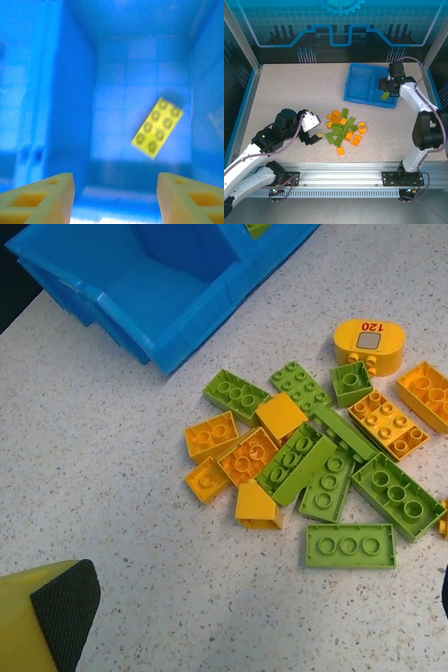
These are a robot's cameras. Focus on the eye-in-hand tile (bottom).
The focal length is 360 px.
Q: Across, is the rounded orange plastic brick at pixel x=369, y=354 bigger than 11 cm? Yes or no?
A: no
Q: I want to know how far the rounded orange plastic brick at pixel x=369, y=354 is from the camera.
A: It's roughly 0.319 m from the lens.
